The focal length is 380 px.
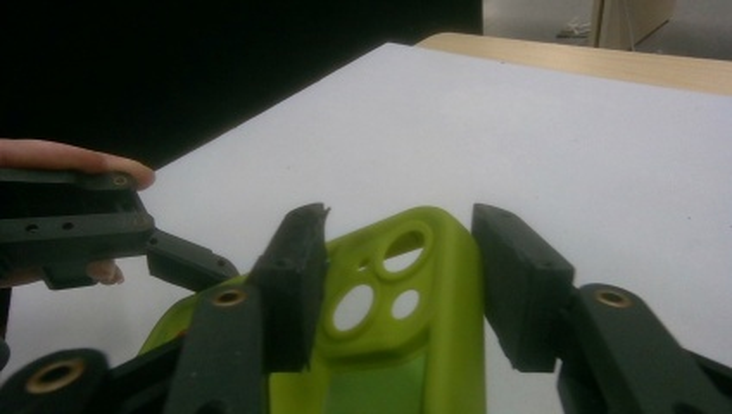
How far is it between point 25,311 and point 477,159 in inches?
14.81

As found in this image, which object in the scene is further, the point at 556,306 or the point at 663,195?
the point at 663,195

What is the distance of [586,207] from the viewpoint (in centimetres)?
22.7

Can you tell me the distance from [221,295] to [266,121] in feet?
1.308

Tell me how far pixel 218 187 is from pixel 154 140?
0.529 m

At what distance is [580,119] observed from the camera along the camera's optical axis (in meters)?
0.292

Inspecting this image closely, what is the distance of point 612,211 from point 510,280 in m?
0.183

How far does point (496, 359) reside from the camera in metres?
0.175

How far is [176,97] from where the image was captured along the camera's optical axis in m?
0.790

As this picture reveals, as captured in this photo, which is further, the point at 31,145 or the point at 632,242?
the point at 632,242

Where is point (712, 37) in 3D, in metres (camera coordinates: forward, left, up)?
(1.500, -1.387, 0.684)

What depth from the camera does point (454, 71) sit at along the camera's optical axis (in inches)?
16.15

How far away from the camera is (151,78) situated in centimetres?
74.6

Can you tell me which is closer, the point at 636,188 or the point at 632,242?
the point at 632,242

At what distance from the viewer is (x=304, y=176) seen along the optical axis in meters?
0.334

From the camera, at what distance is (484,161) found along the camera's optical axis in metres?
0.286

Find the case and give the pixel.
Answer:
(415, 344)

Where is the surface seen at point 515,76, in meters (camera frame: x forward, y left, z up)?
(0.369, -0.148, 0.129)
